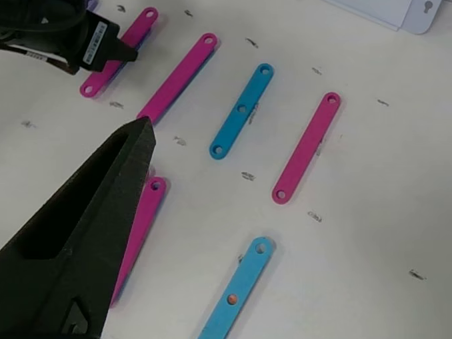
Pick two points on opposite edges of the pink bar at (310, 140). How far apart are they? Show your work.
Real span ≈ 13.0 cm
Endpoints: (277, 203), (336, 93)
Apparent span = √((336 − 277)² + (203 − 93)²) = 125 px
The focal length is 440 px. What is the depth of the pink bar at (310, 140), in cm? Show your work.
Depth = focal length × real span / apparent span = 440 × 13.0 / 125 = 45.8 cm
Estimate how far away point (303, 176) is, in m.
0.427
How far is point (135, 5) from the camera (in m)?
0.523
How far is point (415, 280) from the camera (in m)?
0.384
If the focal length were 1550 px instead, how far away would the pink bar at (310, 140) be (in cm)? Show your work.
Depth = focal length × real span / apparent span = 1550 × 13.0 / 125 = 161.2 cm
